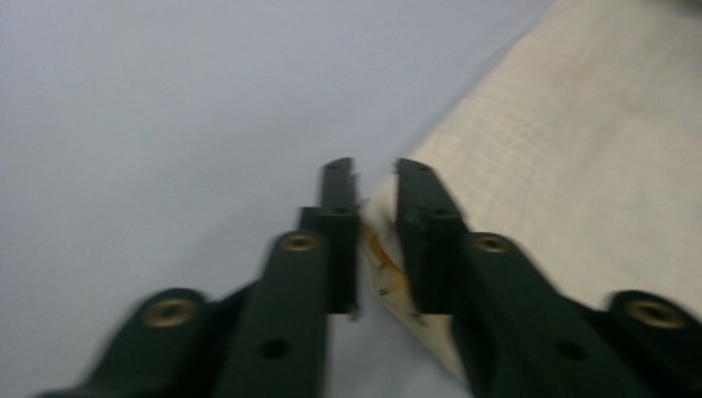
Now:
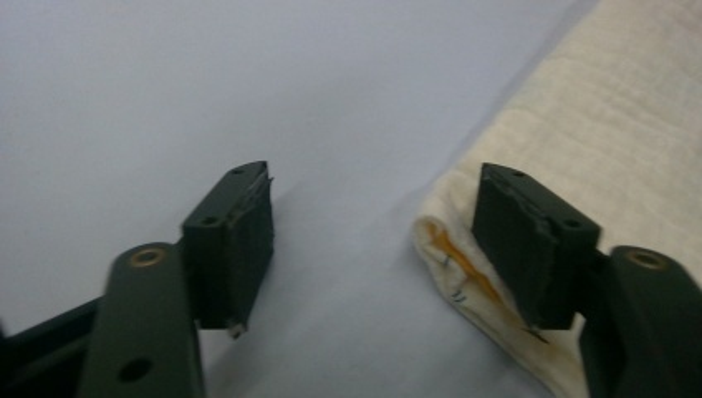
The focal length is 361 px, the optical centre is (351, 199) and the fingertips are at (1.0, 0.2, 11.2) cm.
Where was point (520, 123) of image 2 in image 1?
[446, 143]
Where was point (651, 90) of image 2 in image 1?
[547, 124]
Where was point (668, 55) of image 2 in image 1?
[558, 98]
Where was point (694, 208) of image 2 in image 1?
[570, 223]
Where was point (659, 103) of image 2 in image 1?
[553, 135]
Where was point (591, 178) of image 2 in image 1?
[503, 192]
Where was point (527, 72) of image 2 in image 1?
[450, 108]
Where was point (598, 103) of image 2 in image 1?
[507, 131]
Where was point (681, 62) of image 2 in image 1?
[568, 103]
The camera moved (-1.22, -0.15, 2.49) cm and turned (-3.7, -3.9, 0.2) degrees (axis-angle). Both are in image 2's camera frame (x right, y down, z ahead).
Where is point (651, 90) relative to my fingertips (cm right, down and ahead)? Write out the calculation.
Match in image 1: (547, 124)
Lens distortion: small
Corrected for the turn = (547, 124) rotated by (3.7, 3.9, -0.2) degrees = (583, 95)
Shift in x = 583 − 651 = -68 px
Pixels from centre = 583 − 351 = 232 px
Depth = (focal length × move right − pixels from centre × move ahead) ÷ shift = (361 × (-1.22) − 232 × 2.49) ÷ (-68) = (-440.42 − 577.68) ÷ (-68) = -1018.1 ÷ (-68) = 15.0 cm
Right of the camera ≈ 12.6 cm
Down from the camera ≈ -4.6 cm
Offset = (right, down, depth) − fingertips = (12.6, -4.6, 15.0) − (1.0, 0.2, 11.2) = (11.6, -4.8, 3.8) cm
Between the fingers? no
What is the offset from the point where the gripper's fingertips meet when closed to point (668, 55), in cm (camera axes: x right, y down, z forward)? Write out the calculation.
Match in image 1: (558, 98)
Lens distortion: small
Corrected for the turn = (558, 98) rotated by (3.7, 3.9, -0.2) degrees = (597, 66)
Shift in x = 597 − 668 = -71 px
Pixels from centre = 597 − 351 = 246 px
Depth = (focal length × move right − pixels from centre × move ahead) ÷ shift = (361 × (-1.22) − 246 × 2.49) ÷ (-71) = (-440.42 − 612.54) ÷ (-71) = -1052.96 ÷ (-71) = 14.8 cm
Right of the camera = (x − centre x) × depth ÷ focal length = (668 − 351) × 14.8 ÷ 361 = 13.0 cm
Down from the camera = (y − centre y) × depth ÷ focal length = (55 − 199) × 14.8 ÷ 361 = -5.9 cm
Offset = (right, down, depth) − fingertips = (13.0, -5.9, 14.8) − (1.0, 0.2, 11.2) = (12.0, -6.1, 3.6) cm
Between the fingers? no
